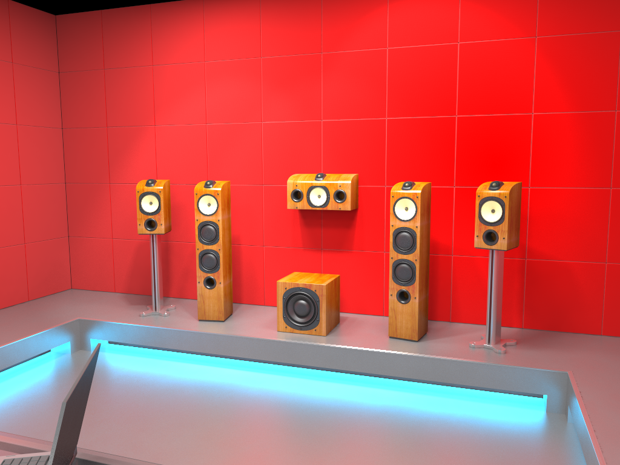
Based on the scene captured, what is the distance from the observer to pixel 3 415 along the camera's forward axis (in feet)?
10.0

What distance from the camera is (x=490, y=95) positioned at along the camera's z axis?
371 centimetres

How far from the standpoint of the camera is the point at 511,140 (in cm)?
370

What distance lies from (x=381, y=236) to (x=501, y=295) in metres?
1.01

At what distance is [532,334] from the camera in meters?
3.68

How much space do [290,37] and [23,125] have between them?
2.38m

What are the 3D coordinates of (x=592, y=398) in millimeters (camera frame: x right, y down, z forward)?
(1406, 824, 2673)

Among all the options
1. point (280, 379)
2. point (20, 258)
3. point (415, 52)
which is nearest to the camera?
point (280, 379)

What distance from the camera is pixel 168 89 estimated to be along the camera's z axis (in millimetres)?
4521

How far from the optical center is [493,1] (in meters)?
3.63

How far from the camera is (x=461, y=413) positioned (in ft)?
10.0

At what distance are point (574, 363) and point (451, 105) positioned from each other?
187cm

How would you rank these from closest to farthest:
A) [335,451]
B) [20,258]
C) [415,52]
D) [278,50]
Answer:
[335,451]
[415,52]
[278,50]
[20,258]

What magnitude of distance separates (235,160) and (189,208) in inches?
23.7

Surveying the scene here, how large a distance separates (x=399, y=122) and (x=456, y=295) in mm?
1341

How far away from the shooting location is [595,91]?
3.50 m

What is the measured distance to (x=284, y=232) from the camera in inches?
170

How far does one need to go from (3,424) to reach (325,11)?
3.42 metres

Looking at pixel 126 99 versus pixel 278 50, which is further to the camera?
pixel 126 99

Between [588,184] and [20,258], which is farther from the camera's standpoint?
[20,258]

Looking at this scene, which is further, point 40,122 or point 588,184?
point 40,122

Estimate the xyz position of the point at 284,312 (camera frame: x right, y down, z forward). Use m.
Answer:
(-0.18, 0.56, 3.73)

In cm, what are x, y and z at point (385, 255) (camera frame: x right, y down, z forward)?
(57, 18, 408)
